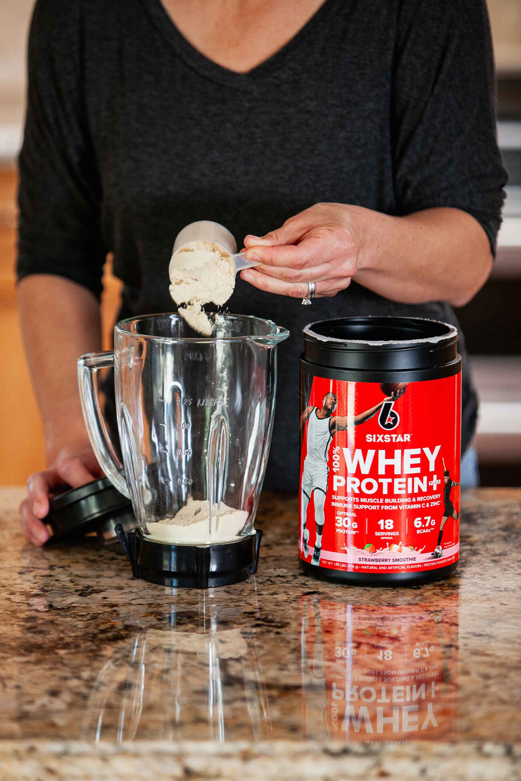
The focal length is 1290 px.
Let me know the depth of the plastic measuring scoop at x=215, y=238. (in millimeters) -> It's roughly 1126 mm from the lens.
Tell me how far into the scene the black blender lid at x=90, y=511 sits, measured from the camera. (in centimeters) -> Approximately 117.6 cm.
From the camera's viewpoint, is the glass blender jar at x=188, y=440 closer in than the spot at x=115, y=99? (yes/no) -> Yes.
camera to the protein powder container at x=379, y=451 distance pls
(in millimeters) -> About 1037 mm.
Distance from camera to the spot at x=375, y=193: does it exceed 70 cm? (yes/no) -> Yes.
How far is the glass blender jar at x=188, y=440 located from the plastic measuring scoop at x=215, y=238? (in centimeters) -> roughly 17.8 cm
